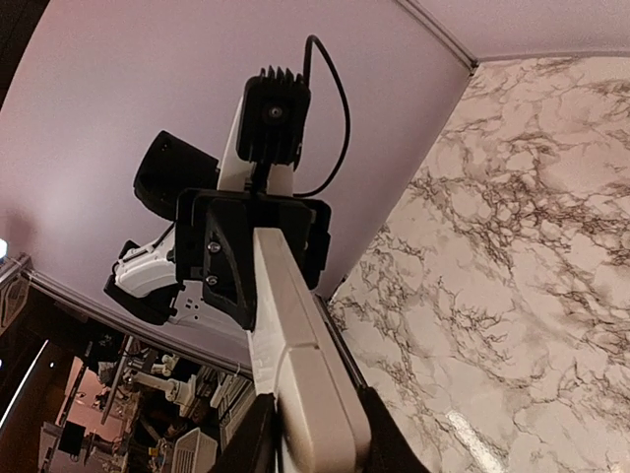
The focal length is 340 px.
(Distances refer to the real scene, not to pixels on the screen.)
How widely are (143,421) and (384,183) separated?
3621mm

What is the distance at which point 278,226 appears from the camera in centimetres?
19.7

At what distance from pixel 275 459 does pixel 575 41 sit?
0.716 meters

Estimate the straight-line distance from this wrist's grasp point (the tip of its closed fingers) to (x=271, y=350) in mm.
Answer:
24

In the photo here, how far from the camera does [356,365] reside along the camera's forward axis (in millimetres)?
601

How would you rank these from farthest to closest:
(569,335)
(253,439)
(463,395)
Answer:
(463,395)
(569,335)
(253,439)

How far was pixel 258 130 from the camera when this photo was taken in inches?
7.12

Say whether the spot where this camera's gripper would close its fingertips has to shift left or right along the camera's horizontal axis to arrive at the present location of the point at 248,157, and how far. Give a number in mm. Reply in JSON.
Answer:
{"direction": "left", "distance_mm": 36}

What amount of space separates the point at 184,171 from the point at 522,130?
21.23 inches

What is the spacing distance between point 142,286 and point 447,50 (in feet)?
2.793

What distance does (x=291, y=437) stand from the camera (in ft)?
0.250

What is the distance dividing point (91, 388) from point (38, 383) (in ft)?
3.551

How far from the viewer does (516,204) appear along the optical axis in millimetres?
449

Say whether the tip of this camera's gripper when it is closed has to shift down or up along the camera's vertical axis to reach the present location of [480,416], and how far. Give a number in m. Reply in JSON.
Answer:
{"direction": "down", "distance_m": 0.176}

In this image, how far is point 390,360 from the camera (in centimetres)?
53.5

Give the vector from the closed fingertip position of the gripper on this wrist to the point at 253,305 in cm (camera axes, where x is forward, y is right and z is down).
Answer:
(4.7, -2.5, -2.1)

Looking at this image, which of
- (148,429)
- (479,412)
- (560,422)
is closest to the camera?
(560,422)

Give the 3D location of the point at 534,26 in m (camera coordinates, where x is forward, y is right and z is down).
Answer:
(0.461, 0.431, -0.395)

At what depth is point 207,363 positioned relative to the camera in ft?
2.776

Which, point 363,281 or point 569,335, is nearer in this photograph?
point 569,335

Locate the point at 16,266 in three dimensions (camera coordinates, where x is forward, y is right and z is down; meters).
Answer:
(0.595, -0.687, 0.076)

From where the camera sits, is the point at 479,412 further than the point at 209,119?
No

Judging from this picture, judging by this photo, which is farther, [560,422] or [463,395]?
[463,395]

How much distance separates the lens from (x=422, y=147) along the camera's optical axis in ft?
2.607

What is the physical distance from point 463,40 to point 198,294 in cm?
81.5

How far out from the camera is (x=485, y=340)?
39.8cm

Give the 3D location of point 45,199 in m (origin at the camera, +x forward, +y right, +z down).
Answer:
(0.627, -0.609, -0.080)
